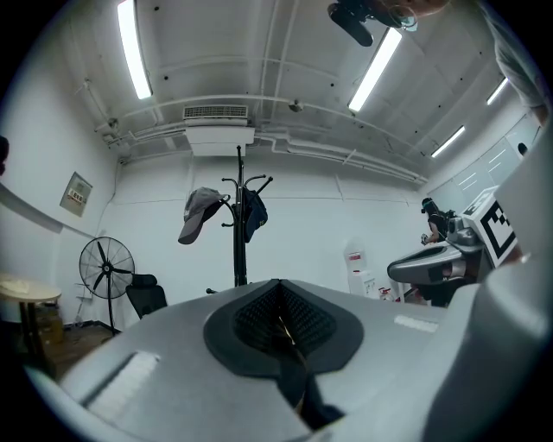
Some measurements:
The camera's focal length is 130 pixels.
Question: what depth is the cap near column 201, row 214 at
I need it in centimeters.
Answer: 46 cm

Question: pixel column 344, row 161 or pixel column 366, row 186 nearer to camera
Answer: Pixel column 344, row 161

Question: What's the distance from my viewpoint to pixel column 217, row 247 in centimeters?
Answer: 152 cm

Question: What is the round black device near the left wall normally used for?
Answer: It is a fan, used to move air and cool the room.

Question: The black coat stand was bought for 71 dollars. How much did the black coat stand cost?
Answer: It cost 71 dollars.

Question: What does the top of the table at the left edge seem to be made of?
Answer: It seems to be made of wood or a wood-look material.

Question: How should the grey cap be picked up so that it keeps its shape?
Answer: Gently, by the brim

